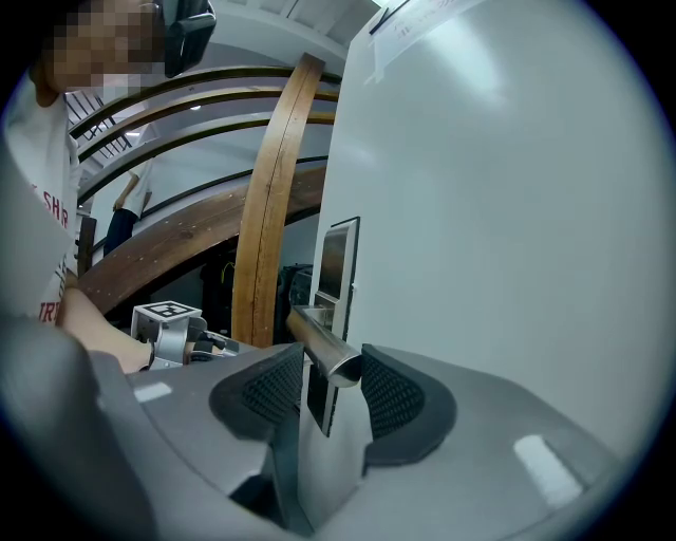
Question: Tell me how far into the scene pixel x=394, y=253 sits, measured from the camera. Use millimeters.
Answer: Roughly 143mm from the viewpoint.

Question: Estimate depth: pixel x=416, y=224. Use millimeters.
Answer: Maybe 124mm.

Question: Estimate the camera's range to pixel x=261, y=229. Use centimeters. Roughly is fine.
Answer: Roughly 52cm from the viewpoint.

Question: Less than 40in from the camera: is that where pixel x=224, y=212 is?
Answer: Yes

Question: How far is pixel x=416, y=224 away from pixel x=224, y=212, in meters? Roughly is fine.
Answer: That's roughly 0.73m.

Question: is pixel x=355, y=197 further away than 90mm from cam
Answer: Yes

